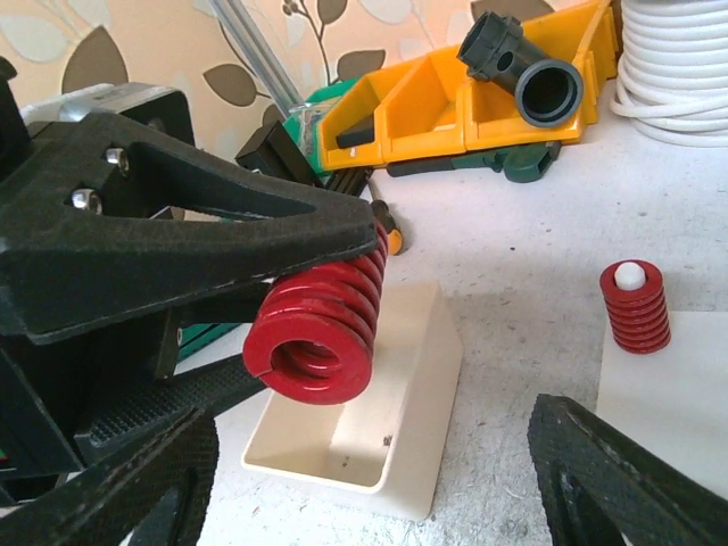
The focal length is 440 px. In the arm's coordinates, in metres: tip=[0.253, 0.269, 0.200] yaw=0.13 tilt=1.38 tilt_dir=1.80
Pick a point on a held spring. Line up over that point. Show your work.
Held spring: at (316, 324)
Where the gripper would land: below the image
Error right in the image ≈ -0.001 m
Error up in the image ≈ 0.011 m
Image right, in the arm's axes = (cos(yaw), sin(yaw)) = (cos(0.13), sin(0.13)) = (0.992, 0.130)
Image up, in the arm's axes = (-sin(yaw), cos(yaw)) = (-0.130, 0.992)
Move = error right × image right + error up × image up = -0.001 × (0.992, 0.130) + 0.011 × (-0.130, 0.992) = (-0.002, 0.011) m
New position = tip + move = (0.253, 0.269) + (-0.002, 0.011) = (0.251, 0.280) m
Length of the move = √((-0.002)² + 0.011²) = 0.011 m
Already lined up (within 0.02 m)? 0.011 < 0.02, so yes
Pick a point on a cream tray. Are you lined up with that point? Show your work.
Cream tray: at (427, 375)
Where the gripper would land: below the image
Error right in the image ≈ -0.031 m
Error up in the image ≈ 0.118 m
Image right, in the arm's axes = (cos(yaw), sin(yaw)) = (cos(0.13), sin(0.13)) = (0.992, 0.130)
Image up, in the arm's axes = (-sin(yaw), cos(yaw)) = (-0.130, 0.992)
Move = error right × image right + error up × image up = -0.031 × (0.992, 0.130) + 0.118 × (-0.130, 0.992) = (-0.046, 0.113) m
New position = tip + move = (0.253, 0.269) + (-0.046, 0.113) = (0.207, 0.382) m
Length of the move = √((-0.046)² + 0.113²) = 0.122 m
Lined up (within 0.02 m)? 0.122 ≥ 0.02, so no
